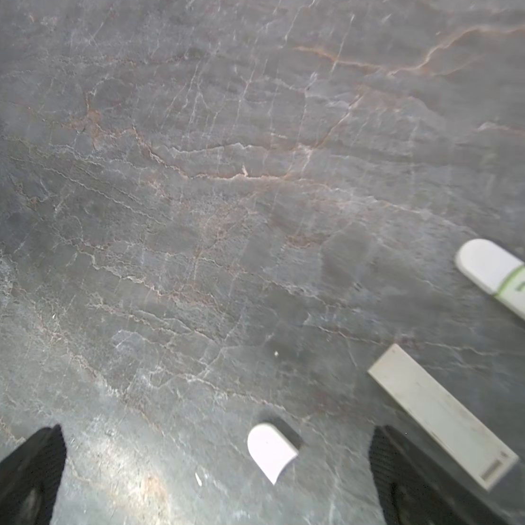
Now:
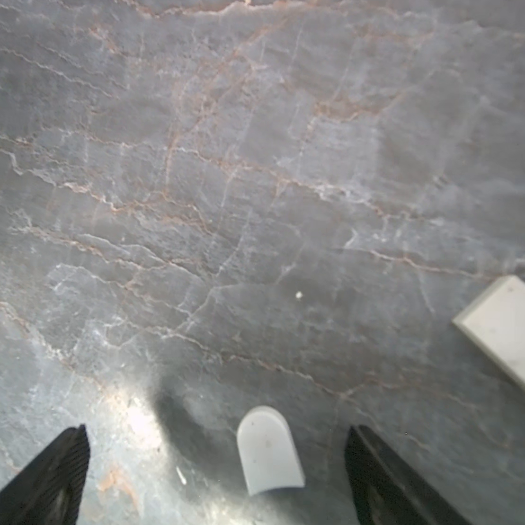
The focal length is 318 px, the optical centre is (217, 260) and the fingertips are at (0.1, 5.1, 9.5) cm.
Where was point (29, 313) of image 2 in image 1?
[97, 363]
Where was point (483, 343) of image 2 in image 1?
[381, 384]
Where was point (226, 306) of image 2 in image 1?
[230, 360]
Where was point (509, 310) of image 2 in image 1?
[393, 364]
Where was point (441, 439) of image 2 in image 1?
[364, 448]
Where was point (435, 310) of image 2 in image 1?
[357, 364]
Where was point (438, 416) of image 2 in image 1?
[361, 433]
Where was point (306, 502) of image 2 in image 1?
[281, 495]
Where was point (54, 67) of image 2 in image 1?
[124, 203]
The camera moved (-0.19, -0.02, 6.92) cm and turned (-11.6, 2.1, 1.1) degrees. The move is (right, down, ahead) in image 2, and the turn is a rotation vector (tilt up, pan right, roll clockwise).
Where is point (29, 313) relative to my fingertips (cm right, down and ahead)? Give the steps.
Same point in image 1: (97, 363)
Lens distortion: small
Corrected for the turn = (97, 363) rotated by (11.6, -2.1, -1.1) degrees = (90, 299)
Shift in x = 90 - 29 = 61 px
Pixels from centre = 90 - 217 = -127 px
Depth = (focal length × move right - pixels from centre × move ahead) / shift = (318 × (-0.19) - (-127) × 6.92) / 61 = (-60.42 - (-878.84)) / 61 = 818.42 / 61 = 13.4 cm
Right of the camera ≈ -8.0 cm
Down from the camera ≈ 2.1 cm
Offset = (right, down, depth) - fingertips = (-8.0, 2.1, 13.4) - (0.1, 5.1, 9.5) = (-8.1, -3.0, 3.9) cm
If I closed now, would that point be between the fingertips? no
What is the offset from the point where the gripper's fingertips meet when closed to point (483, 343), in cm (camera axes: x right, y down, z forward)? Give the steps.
Same point in image 1: (381, 384)
Lens distortion: small
Corrected for the turn = (381, 384) rotated by (11.6, -2.1, -1.1) degrees = (360, 310)
Shift in x = 360 - 483 = -123 px
Pixels from centre = 360 - 217 = 143 px
Depth = (focal length × move right - pixels from centre × move ahead) / shift = (318 × (-0.19) - 143 × 6.92) / (-123) = (-60.42 - 989.56) / (-123) = -1049.98 / (-123) = 8.5 cm
Right of the camera = (x - centre x) × depth / focal length = (483 - 217) × 8.5 / 318 = 7.1 cm
Down from the camera = (y - centre y) × depth / focal length = (343 - 260) × 8.5 / 318 = 2.2 cm
Offset = (right, down, depth) - fingertips = (7.1, 2.2, 8.5) - (0.1, 5.1, 9.5) = (7.0, -2.9, -1.0) cm
If I closed now, would that point be between the fingertips? no
